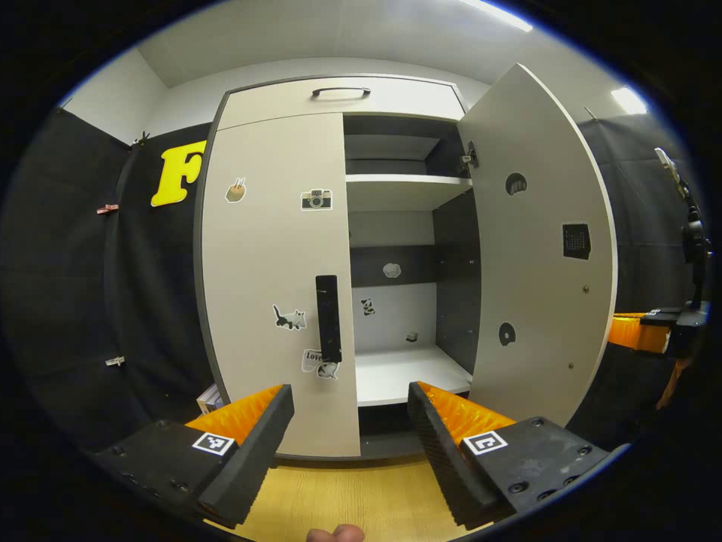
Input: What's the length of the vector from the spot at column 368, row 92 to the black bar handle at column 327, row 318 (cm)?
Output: about 49.9 centimetres
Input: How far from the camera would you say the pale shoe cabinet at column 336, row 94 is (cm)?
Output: about 36.6 centimetres
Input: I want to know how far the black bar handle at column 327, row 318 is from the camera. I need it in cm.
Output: about 33.4 centimetres
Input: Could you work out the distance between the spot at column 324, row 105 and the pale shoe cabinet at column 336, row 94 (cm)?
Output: about 4.9 centimetres
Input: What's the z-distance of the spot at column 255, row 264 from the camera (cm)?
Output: about 35.7 centimetres
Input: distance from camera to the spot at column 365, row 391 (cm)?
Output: about 45.4 centimetres
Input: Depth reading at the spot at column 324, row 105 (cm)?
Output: about 36.4 centimetres
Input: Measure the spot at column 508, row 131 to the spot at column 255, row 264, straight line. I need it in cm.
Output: about 46.1 centimetres
